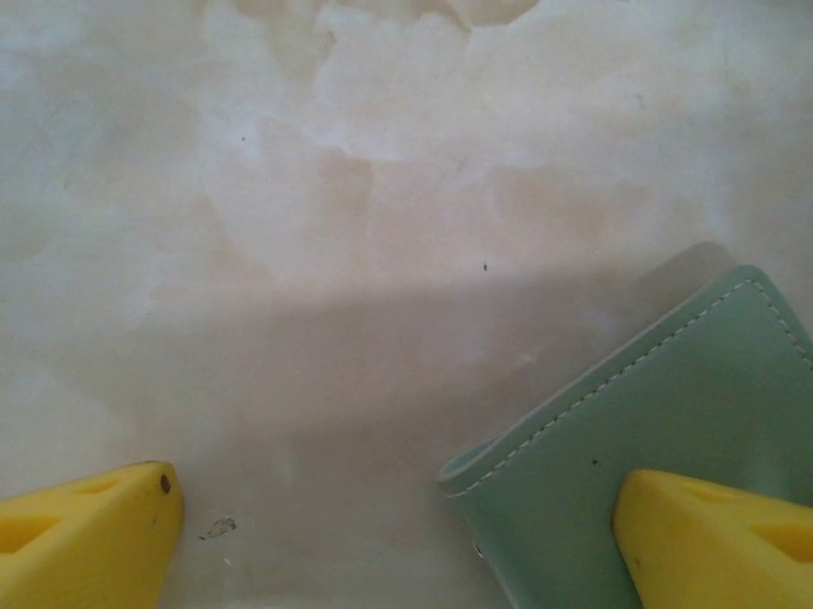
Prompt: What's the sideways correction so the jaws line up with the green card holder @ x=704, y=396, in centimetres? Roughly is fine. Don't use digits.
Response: Six centimetres right

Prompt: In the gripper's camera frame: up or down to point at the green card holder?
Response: Up

